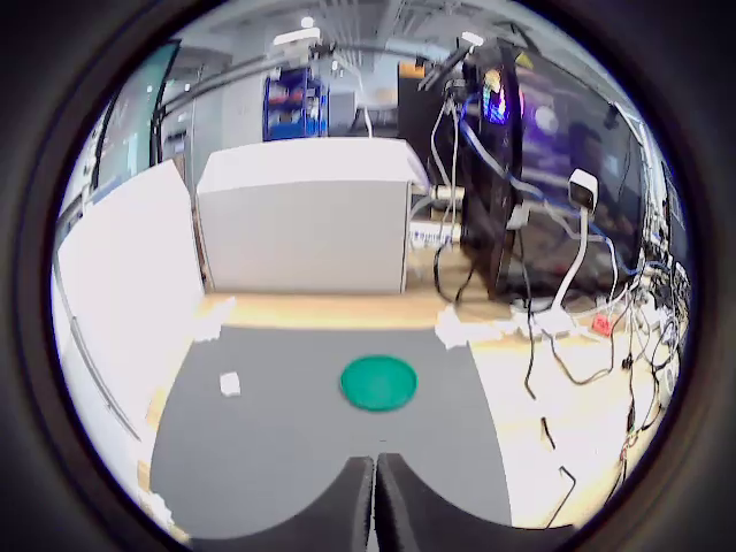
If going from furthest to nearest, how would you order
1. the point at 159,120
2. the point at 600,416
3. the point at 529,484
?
1. the point at 159,120
2. the point at 600,416
3. the point at 529,484

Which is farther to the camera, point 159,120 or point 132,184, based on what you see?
point 159,120

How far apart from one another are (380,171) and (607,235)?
45.4cm

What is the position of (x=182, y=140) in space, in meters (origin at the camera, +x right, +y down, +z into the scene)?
(-2.476, -1.895, 2.965)

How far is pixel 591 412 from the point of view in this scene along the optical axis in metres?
0.269

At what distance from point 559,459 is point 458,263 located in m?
0.458

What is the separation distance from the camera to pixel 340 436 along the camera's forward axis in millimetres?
290

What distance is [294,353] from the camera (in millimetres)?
398

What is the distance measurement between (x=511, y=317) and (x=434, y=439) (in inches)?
10.22

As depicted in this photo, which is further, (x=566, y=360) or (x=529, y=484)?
(x=566, y=360)

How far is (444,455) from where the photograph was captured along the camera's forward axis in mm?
264

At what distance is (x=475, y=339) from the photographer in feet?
1.386

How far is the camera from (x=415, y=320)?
1.523 ft

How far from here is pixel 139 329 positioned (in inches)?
11.58

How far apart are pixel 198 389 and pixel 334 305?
0.255m

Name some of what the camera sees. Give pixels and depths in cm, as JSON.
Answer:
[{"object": "terminal", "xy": [231, 383], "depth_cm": 34.2}, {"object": "lid", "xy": [378, 383], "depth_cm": 35.2}]

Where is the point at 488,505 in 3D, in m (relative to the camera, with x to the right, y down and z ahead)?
(0.109, 0.206, 0.198)

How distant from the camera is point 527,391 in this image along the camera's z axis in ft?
1.079
